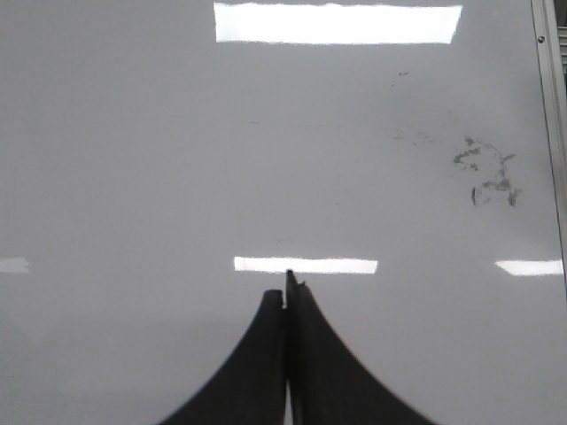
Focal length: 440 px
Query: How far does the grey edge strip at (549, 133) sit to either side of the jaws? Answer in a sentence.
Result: Measured sideways from the fingers, the position of the grey edge strip at (549, 133) is 219 mm right.
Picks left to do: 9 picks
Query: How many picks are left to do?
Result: 9 picks
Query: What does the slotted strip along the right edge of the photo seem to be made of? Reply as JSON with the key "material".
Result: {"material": "metal"}
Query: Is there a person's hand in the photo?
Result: No, there is no hand in view.
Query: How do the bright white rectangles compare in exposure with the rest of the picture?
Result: They are overexposed to plain white, while the area around them is a dull, even grey.
